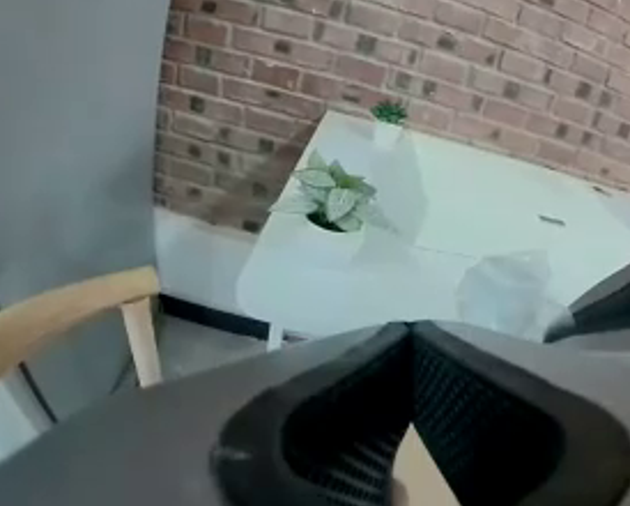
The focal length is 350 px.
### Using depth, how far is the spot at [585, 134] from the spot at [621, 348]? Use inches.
34.8

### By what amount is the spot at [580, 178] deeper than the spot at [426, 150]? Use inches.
12.8

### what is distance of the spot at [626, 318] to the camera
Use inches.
5.2

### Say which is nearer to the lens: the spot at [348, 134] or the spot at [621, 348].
spot at [621, 348]

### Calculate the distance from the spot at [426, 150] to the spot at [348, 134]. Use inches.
9.2

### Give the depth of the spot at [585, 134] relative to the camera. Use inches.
27.2

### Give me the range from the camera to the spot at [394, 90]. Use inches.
28.2

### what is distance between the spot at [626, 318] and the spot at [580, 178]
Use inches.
34.9

